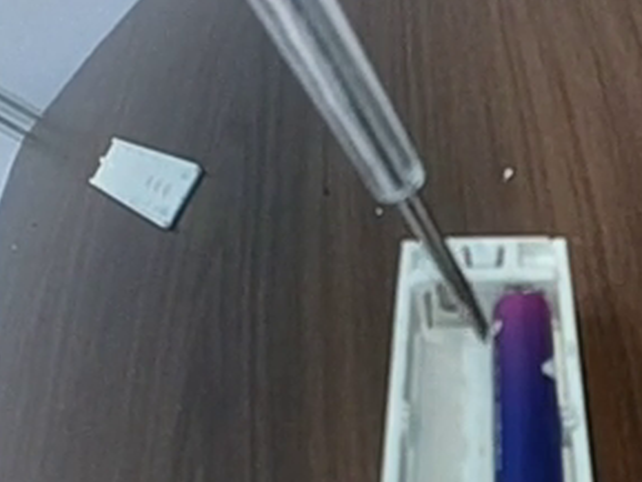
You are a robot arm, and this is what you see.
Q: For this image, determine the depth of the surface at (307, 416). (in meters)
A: 0.186 meters
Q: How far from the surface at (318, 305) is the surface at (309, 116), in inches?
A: 3.4 inches
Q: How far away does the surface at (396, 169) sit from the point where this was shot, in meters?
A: 0.082 meters
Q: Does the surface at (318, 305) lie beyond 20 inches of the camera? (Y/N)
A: N
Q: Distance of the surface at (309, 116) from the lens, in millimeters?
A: 263 millimeters
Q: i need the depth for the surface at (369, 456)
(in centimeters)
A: 16.2 centimeters
